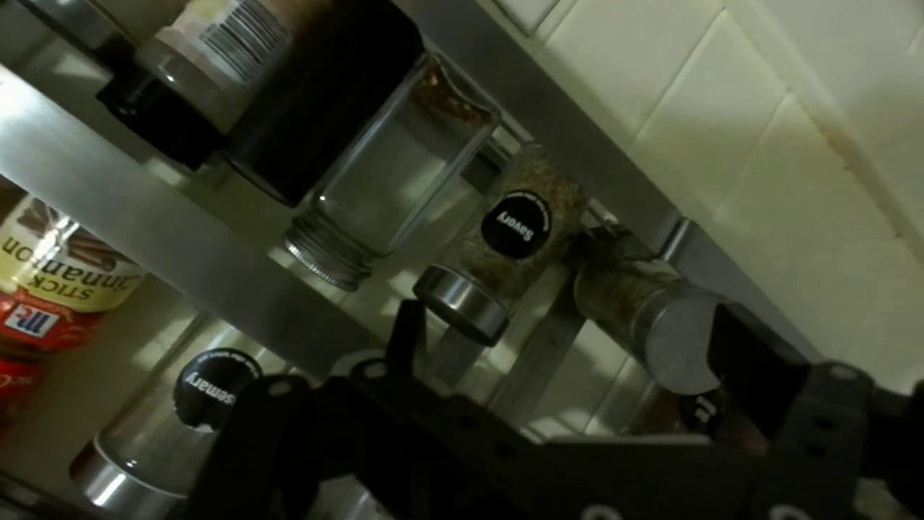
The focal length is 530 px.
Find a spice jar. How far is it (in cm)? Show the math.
Position in the image: (495, 258)
Opposite edges: (473, 218), (542, 272)
Size in pixels = √((542 - 473)² + (272 - 218)²) = 88 px
Actual size ≈ 4.0 cm
Depth = focal length × actual size / size in pixels = 530 × 4.0 / 88 = 24.1 cm
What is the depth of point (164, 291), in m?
0.24
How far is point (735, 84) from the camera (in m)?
0.38
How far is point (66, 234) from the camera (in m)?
0.18
